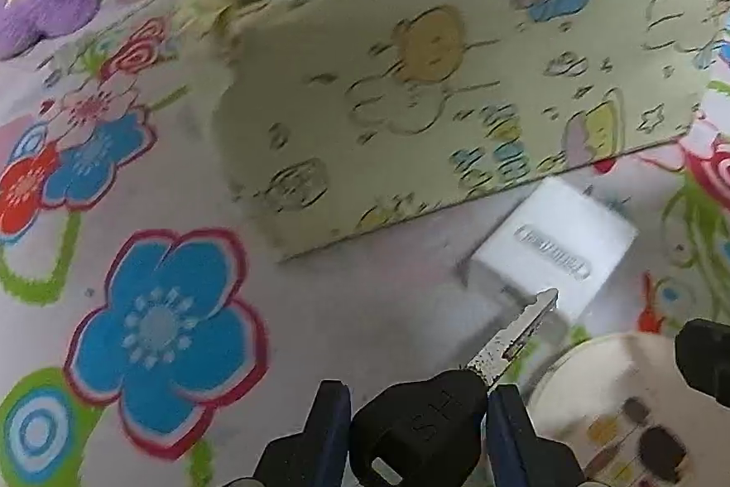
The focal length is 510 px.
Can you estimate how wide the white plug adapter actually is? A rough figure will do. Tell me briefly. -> Around 4 centimetres, I'd say.
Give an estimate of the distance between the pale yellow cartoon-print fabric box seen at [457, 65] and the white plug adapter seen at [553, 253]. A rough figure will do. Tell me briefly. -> Somewhere around 6 centimetres.
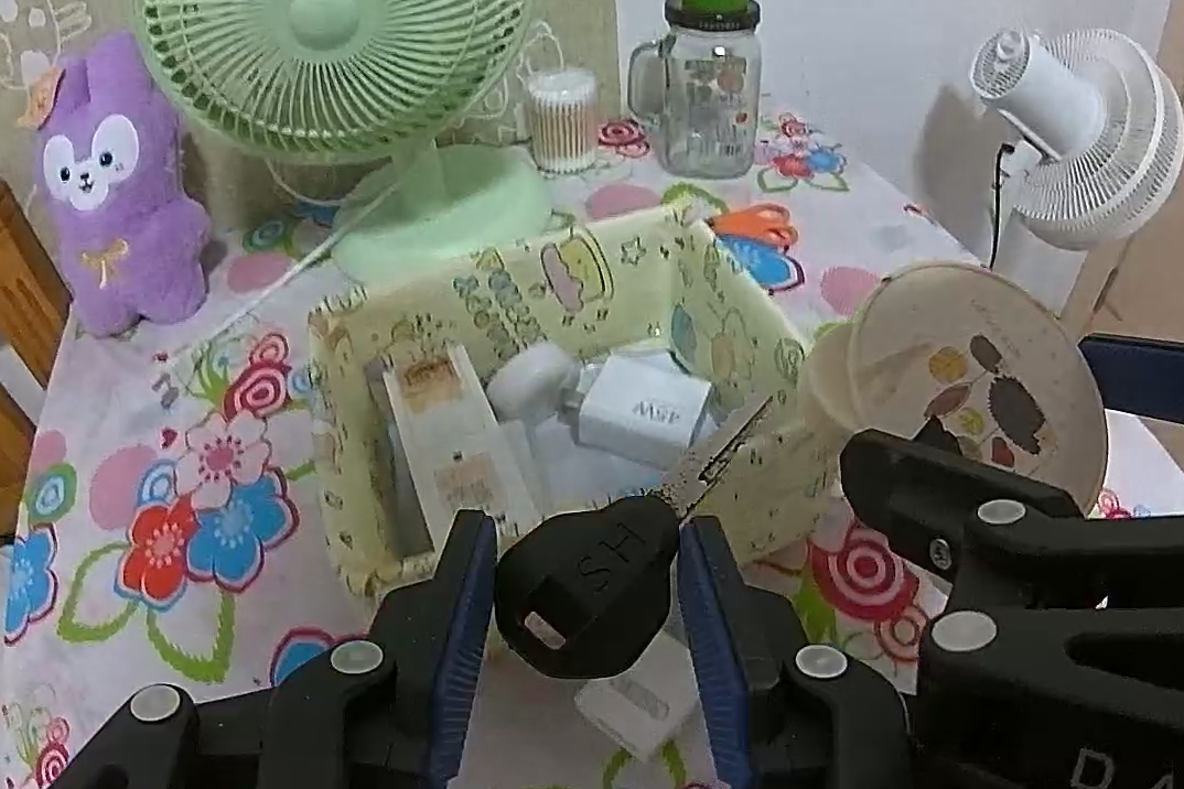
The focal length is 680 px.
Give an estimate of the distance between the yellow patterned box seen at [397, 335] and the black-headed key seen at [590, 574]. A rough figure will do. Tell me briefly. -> Somewhere around 23 centimetres.
